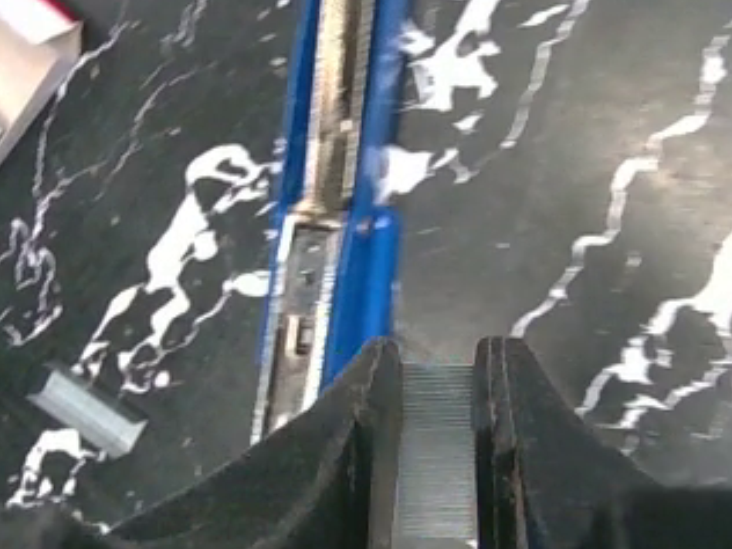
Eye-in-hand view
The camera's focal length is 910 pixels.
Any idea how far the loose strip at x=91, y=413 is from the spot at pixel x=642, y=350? approx 16.9 cm
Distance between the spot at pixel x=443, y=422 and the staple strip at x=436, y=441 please Close to 0.3 cm.
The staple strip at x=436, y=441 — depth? Looks like 14.6 cm.
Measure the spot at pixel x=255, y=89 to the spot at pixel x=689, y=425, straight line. It comes to 16.0 cm.
